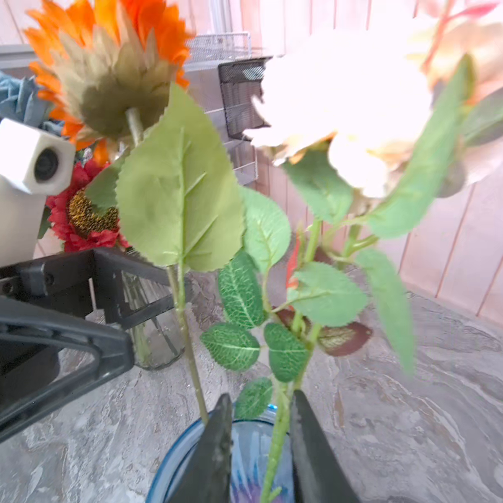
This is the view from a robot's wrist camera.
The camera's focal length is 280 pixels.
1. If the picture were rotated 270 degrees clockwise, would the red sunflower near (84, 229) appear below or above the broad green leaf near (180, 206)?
Below.
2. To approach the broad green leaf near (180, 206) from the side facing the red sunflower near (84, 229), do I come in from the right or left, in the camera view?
Left.
